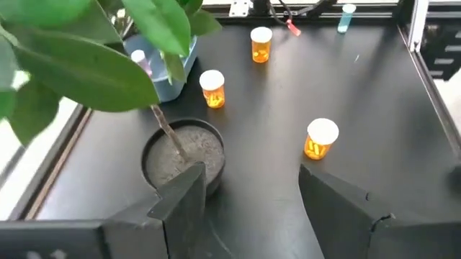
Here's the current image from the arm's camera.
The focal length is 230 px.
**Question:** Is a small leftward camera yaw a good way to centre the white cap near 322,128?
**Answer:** no

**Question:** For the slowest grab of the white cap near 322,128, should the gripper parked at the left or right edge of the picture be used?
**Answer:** left

